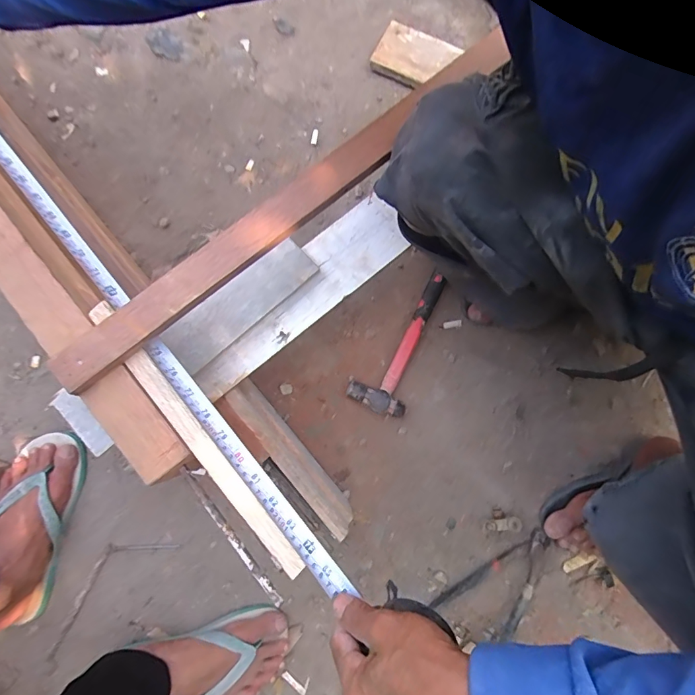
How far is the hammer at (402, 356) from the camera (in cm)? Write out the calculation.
Opposite edges: (434, 273), (389, 416)
Physical size across the line of sight ≈ 24.7 cm
Size in pixels = √((434 - 389)² + (416 - 273)²) = 150 px
Focal length ≈ 420 px
Distance = focal length · physical size / size in pixels = 420 · 24.7 / 150 = 69.2 cm
